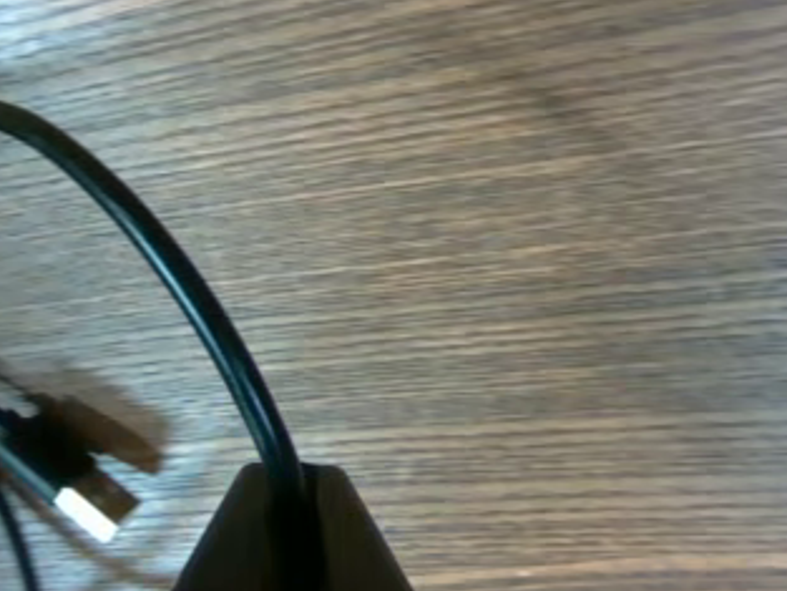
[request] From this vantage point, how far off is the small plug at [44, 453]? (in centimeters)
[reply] 16.6 centimeters
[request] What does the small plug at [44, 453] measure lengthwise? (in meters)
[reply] 0.031 meters
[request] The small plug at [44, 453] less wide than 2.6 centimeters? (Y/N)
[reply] Y
